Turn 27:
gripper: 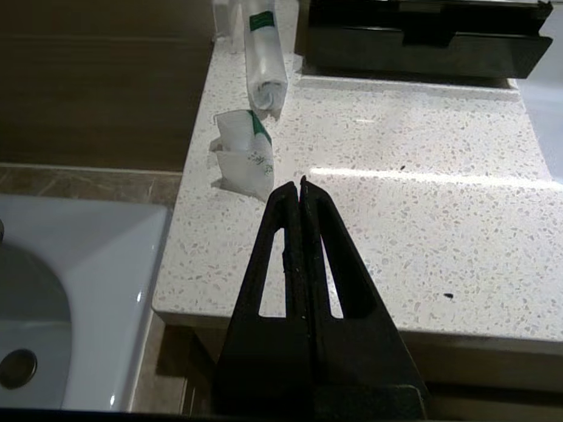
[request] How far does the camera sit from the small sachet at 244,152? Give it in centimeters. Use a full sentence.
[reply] The small sachet at 244,152 is at a depth of 30.2 centimeters.
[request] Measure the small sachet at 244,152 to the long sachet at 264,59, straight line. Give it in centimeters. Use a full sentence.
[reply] Taking depth into account, the small sachet at 244,152 and the long sachet at 264,59 are 15.2 centimeters apart.
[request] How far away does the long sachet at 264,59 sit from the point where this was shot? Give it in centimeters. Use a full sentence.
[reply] From the viewpoint of this photo, the long sachet at 264,59 is 40.4 centimeters away.
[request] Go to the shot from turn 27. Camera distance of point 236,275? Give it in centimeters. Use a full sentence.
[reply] The image puts point 236,275 at a depth of 29.1 centimeters.
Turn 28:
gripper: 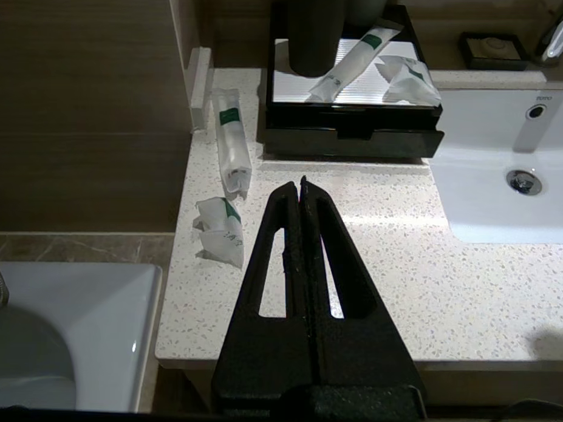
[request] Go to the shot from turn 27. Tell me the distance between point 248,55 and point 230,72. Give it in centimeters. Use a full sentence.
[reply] The actual distance between point 248,55 and point 230,72 is close to 2.8 centimeters.
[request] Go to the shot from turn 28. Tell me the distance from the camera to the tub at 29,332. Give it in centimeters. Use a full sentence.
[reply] In camera coordinates, the tub at 29,332 has a depth of 68.9 centimeters.
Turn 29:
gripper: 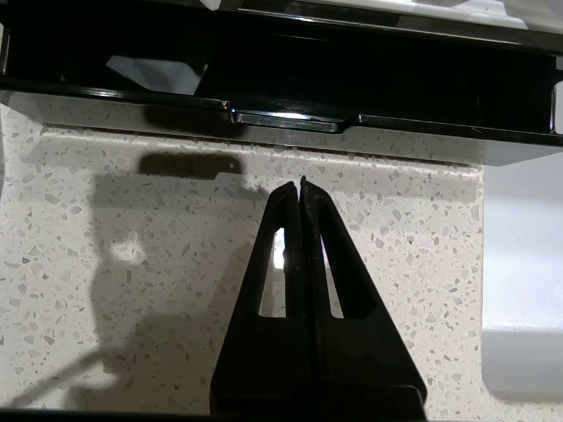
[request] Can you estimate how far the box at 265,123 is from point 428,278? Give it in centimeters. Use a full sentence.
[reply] The direct distance between point 428,278 and the box at 265,123 works out to 11.4 centimeters.
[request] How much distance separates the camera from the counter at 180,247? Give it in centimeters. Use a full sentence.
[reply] The scene depth at the counter at 180,247 is 18.3 centimeters.
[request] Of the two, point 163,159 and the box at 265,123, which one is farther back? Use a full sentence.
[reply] Comparing how far point 163,159 and the box at 265,123 are from the camera, the farther is point 163,159.
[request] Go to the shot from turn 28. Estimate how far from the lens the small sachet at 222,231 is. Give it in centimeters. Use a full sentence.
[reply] From the look of it, the small sachet at 222,231 is 40.0 centimeters from the camera.
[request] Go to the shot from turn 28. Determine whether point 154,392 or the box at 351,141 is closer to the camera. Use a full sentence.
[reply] Between point 154,392 and the box at 351,141, the one more in the foreground is the box at 351,141.
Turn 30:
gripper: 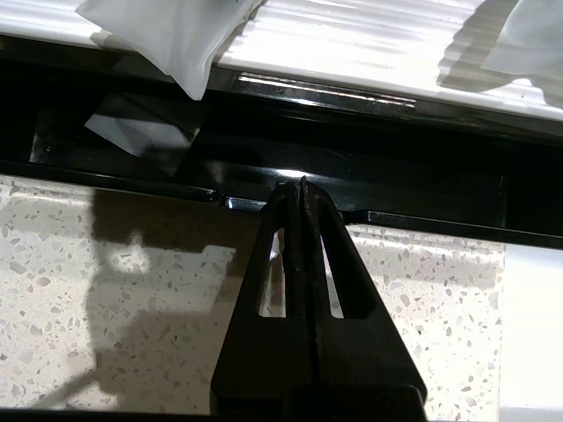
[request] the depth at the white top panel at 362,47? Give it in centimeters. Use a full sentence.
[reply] The z-distance from the camera to the white top panel at 362,47 is 11.1 centimeters.
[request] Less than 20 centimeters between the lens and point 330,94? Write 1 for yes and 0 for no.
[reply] 1
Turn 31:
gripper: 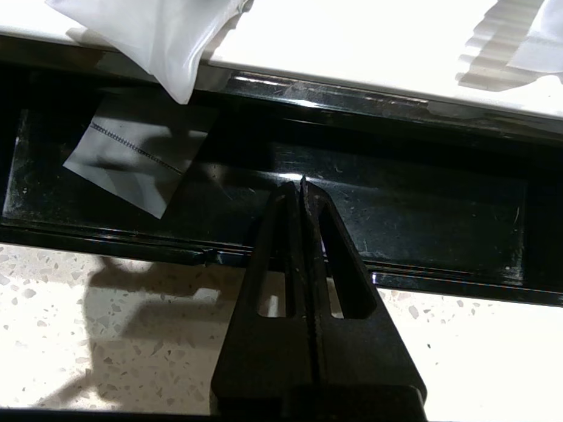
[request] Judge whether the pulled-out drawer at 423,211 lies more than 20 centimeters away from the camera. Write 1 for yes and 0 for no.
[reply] 0
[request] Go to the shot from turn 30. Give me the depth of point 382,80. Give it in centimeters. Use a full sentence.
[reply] The z-distance from the camera to point 382,80 is 11.1 centimeters.
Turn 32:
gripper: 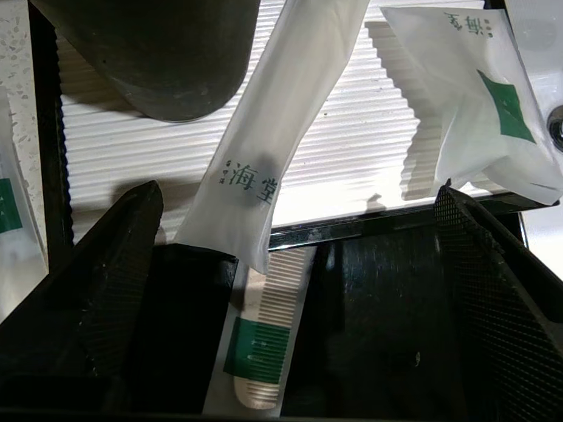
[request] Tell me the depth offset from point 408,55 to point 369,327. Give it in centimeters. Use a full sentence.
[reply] The extra depth of point 369,327 over point 408,55 is 4.5 centimeters.
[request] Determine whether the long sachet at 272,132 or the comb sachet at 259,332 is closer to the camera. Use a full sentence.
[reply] The nearer to the camera, of the long sachet at 272,132 and the comb sachet at 259,332, is the long sachet.
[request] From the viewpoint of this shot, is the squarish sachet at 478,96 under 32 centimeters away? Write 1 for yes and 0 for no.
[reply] 1
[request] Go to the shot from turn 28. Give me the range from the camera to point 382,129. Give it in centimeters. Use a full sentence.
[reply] From the lens, point 382,129 is about 47.0 centimeters away.
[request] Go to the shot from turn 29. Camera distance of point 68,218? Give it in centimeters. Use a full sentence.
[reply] Point 68,218 has a depth from the camera of 17.7 centimeters.
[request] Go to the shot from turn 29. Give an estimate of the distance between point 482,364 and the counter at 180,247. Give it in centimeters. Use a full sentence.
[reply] Measured point to point, point 482,364 and the counter at 180,247 are 16.3 centimeters apart.
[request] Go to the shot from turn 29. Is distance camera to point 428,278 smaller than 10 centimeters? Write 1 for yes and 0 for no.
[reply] 0
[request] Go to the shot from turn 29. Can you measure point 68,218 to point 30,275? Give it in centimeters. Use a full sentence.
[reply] Between point 68,218 and point 30,275, the distance is 3.1 centimeters.
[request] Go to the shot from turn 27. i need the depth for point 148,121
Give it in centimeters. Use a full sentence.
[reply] The camera is separated from point 148,121 by 55.0 centimeters.
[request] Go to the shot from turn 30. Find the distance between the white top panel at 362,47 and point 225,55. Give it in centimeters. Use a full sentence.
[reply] The distance of the white top panel at 362,47 from point 225,55 is about 3.8 centimeters.
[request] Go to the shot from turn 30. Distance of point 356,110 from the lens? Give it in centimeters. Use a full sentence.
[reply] Point 356,110 sits 11.0 centimeters from the camera.
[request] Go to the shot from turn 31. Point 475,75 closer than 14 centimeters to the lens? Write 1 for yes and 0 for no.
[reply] 1
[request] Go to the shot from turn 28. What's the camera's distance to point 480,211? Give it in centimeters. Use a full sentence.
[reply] The depth of point 480,211 is 66.0 centimeters.
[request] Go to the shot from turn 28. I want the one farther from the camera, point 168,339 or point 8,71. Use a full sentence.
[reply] Looking at point 168,339 and point 8,71, the one further back is point 8,71.
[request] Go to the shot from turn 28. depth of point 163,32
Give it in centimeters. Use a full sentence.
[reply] The camera is separated from point 163,32 by 42.0 centimeters.
